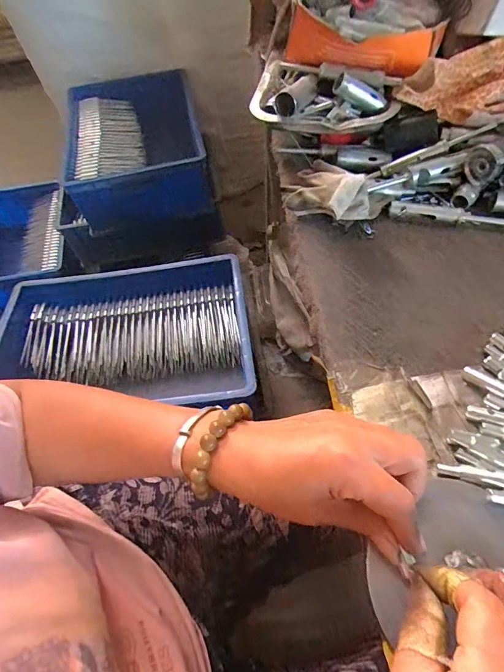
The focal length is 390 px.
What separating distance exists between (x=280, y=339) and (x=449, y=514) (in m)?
0.724

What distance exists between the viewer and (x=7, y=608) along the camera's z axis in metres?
0.230

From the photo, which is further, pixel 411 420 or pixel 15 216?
pixel 15 216

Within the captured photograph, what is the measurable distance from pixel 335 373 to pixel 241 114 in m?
1.118

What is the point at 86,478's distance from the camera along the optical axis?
0.332 metres

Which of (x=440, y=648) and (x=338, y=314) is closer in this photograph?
(x=440, y=648)

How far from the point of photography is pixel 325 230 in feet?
1.460

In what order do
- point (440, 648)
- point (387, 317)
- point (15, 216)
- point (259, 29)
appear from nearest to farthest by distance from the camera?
point (440, 648) < point (387, 317) < point (259, 29) < point (15, 216)

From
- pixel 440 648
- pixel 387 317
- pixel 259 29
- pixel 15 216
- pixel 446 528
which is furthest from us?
pixel 15 216

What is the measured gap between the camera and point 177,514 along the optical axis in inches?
16.14

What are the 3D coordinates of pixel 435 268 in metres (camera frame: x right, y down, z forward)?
(0.194, -0.071, 0.408)

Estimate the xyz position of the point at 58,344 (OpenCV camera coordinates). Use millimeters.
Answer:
(-343, 15, 686)

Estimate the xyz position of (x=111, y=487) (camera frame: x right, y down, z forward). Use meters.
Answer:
(-0.170, 0.183, 0.468)

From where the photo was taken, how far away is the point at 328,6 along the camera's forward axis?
523 millimetres

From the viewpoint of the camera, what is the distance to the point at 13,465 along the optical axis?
0.301 meters

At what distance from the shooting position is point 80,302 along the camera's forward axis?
2.333 feet

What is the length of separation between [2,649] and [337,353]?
1.001 feet

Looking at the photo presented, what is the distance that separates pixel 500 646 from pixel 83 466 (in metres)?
0.289

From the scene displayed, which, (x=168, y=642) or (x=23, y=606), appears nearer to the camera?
(x=23, y=606)

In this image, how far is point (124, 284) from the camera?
70.2cm

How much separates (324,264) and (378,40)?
28.2cm

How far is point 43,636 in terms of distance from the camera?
23.5cm

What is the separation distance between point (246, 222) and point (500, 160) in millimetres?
1077
